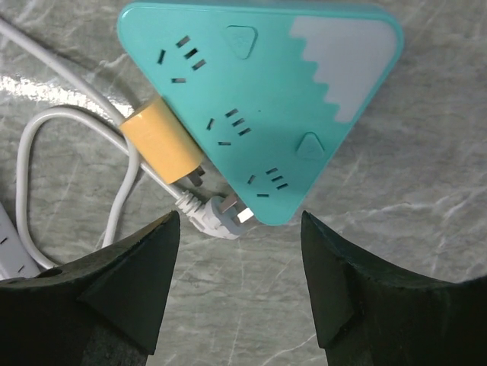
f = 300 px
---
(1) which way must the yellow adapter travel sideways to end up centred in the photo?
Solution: right
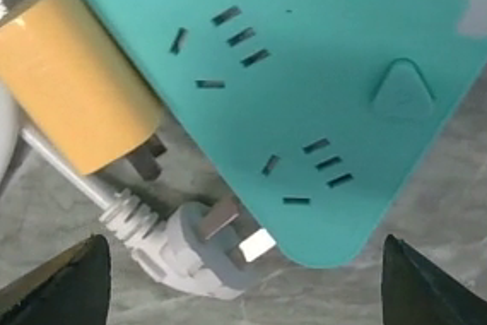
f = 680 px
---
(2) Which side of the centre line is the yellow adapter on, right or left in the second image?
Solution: left
